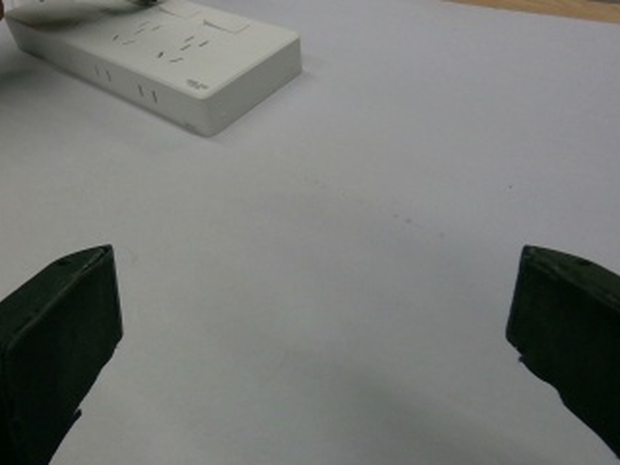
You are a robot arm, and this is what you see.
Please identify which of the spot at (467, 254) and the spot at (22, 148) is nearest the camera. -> the spot at (467, 254)
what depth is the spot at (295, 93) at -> roughly 25.4cm
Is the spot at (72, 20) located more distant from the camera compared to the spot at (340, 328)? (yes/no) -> yes
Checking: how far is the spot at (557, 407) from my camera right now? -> roughly 13.5cm
